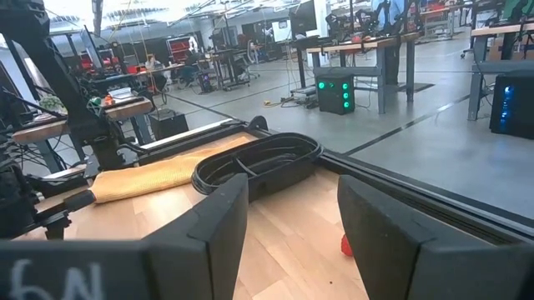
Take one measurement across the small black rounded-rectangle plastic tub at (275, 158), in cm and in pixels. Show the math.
True size ≈ 22.7 cm
Opposite edges: (197, 191), (320, 146)
Apparent size = √((320 − 197)² + (191 − 146)²) = 131 px
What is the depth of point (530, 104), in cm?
203.3
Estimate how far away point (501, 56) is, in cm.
247.8
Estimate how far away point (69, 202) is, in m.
0.36
